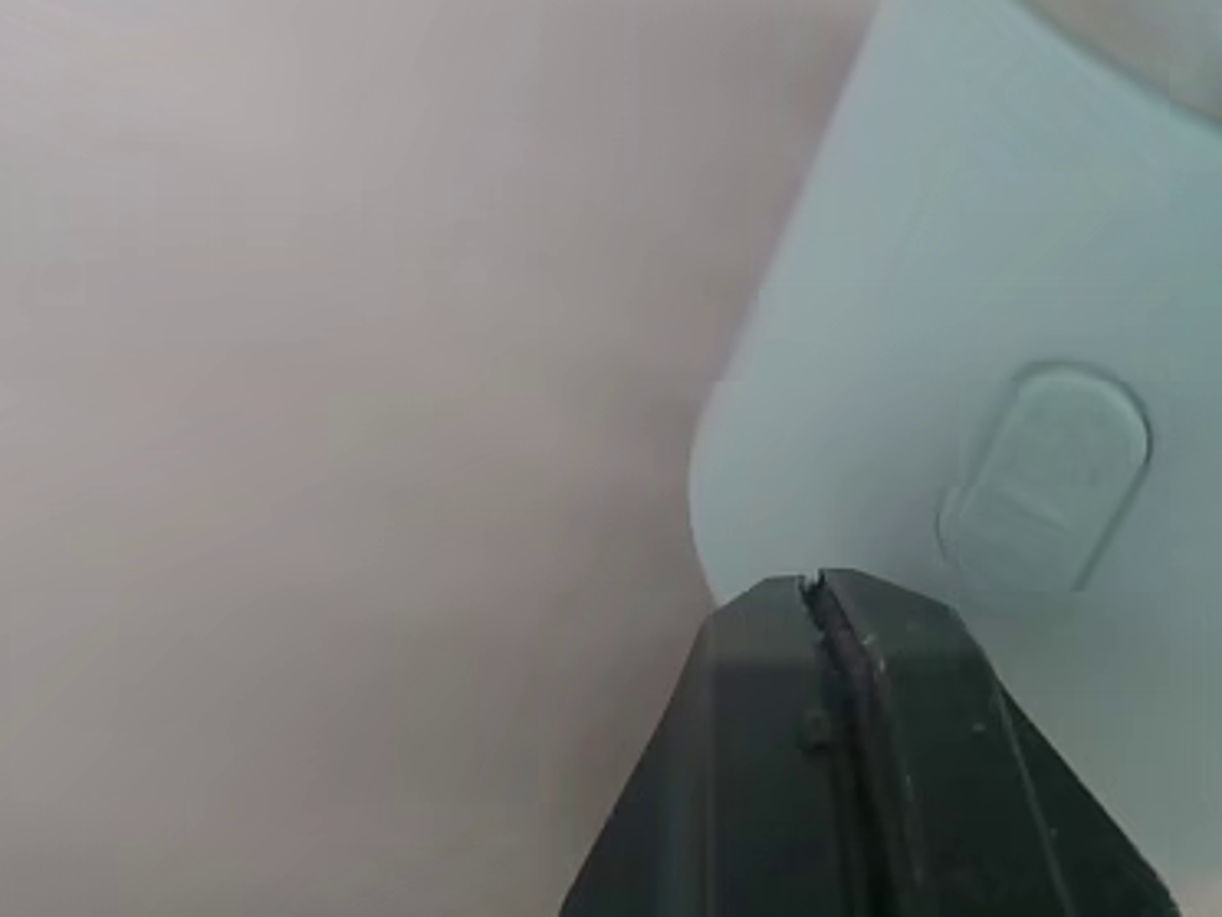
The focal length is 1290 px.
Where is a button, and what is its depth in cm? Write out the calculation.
Position in the image: (1065, 448)
Edge pixels: (992, 585), (1104, 380)
Size in the image = √((1104 - 992)² + (585 - 380)²) = 234 px
Physical size ≈ 1.7 cm
Depth = focal length · physical size / size in the image = 1290 · 1.7 / 234 = 9.4 cm
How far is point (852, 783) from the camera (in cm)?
6.8
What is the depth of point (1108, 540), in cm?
9.1
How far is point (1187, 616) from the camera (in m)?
0.093
